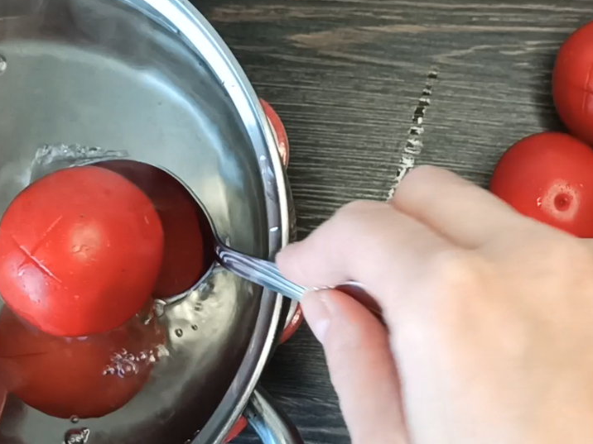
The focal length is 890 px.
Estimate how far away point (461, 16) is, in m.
0.422
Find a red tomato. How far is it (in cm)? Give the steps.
Position in the image: (78, 252)
Endpoints: (11, 308), (143, 196)
Apparent size = sqrt((143 - 11)**2 + (308 - 196)**2) = 173 px
Actual size ~ 6.2 cm
Distance from the camera = focal length * actual size / apparent size = 890 * 6.2 / 173 = 31.9 cm
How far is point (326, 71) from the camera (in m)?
0.417
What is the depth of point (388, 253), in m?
0.233
